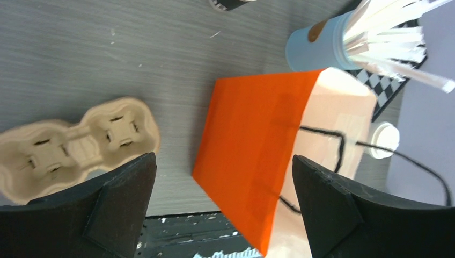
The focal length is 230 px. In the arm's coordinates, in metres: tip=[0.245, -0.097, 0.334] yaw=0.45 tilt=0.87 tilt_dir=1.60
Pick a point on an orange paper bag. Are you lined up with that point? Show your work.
Orange paper bag: at (251, 136)
Where the gripper would land if lowered vertically: (158, 127)
Gap right in the image ≈ 0.104 m
Gap up in the image ≈ -0.007 m
Image right, in the arm's axes = (cos(yaw), sin(yaw)) = (cos(0.45), sin(0.45)) = (0.900, 0.435)
Image up, in the arm's axes = (-sin(yaw), cos(yaw)) = (-0.435, 0.900)
Move = gap right × image right + gap up × image up = 0.104 × (0.900, 0.435) + (-0.007) × (-0.435, 0.900) = (0.097, 0.039) m
Target = tip + move = (0.245, -0.097) + (0.097, 0.039) = (0.342, -0.058) m
Distance to move = √(0.097² + 0.039²) = 0.105 m
Lined up (within 0.02 m)? 0.105 ≥ 0.02, so no
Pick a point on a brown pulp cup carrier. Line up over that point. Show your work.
Brown pulp cup carrier: at (52, 150)
Where the gripper would land if lowered vertically: (158, 127)
Gap right in the image ≈ -0.150 m
Gap up in the image ≈ -0.033 m
Image right, in the arm's axes = (cos(yaw), sin(yaw)) = (cos(0.45), sin(0.45)) = (0.900, 0.435)
Image up, in the arm's axes = (-sin(yaw), cos(yaw)) = (-0.435, 0.900)
Move = gap right × image right + gap up × image up = -0.150 × (0.900, 0.435) + (-0.033) × (-0.435, 0.900) = (-0.121, -0.095) m
Target = tip + move = (0.245, -0.097) + (-0.121, -0.095) = (0.124, -0.192) m
Distance to move = √((-0.121)² + (-0.095)²) = 0.154 m
Lined up to begin with (within 0.02 m)? 0.154 ≥ 0.02, so no
